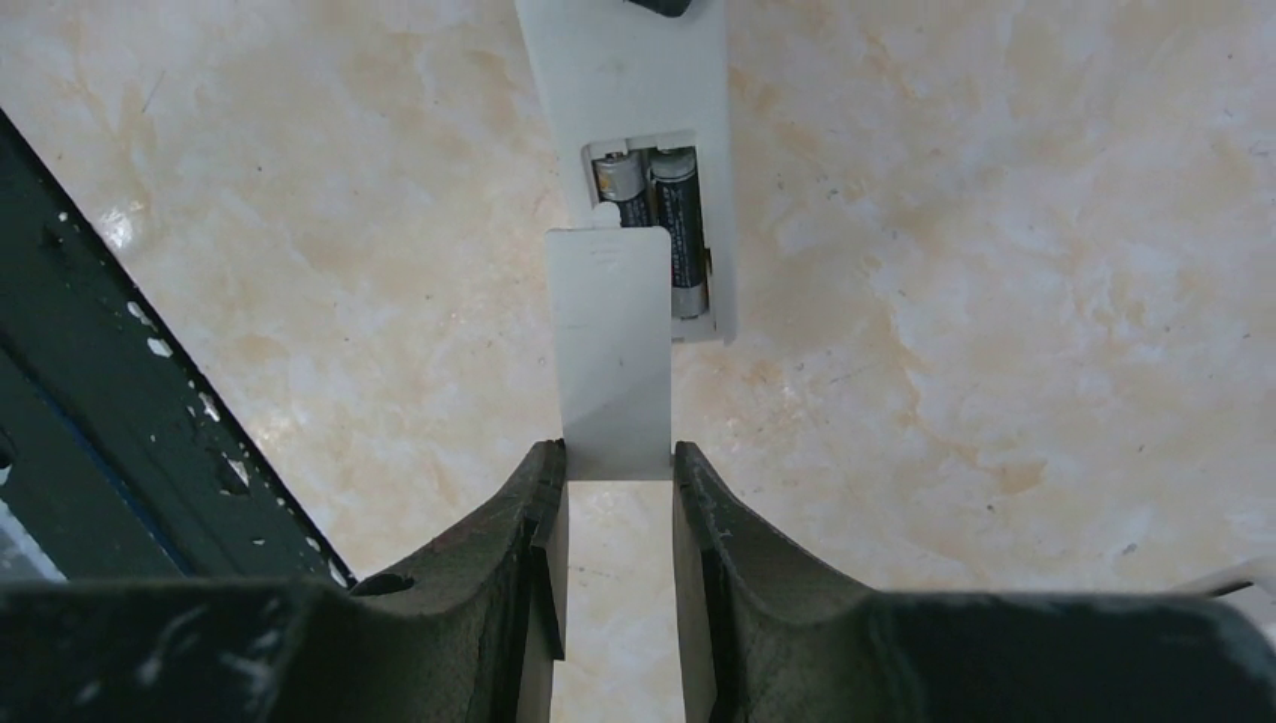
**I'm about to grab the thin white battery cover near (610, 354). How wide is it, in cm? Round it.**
It measures about 2 cm.

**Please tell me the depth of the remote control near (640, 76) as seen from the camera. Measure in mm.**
Somewhere near 116 mm.

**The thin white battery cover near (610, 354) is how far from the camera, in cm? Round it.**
That's 13 cm.

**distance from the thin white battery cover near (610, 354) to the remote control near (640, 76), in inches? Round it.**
About 2 in, straight-line.

